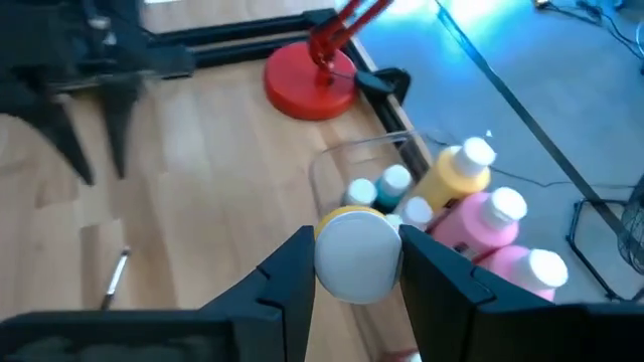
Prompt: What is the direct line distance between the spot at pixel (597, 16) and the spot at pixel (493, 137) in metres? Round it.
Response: 1.7

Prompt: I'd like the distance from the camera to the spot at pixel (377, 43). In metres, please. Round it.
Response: 2.0

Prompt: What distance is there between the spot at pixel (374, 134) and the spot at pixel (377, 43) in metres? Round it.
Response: 1.7

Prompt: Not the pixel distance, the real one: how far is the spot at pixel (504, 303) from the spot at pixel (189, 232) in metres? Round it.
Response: 0.4

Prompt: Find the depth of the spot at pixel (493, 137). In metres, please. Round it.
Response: 1.7

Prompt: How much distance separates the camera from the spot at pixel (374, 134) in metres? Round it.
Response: 0.5

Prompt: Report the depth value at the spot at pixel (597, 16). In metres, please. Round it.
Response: 2.4

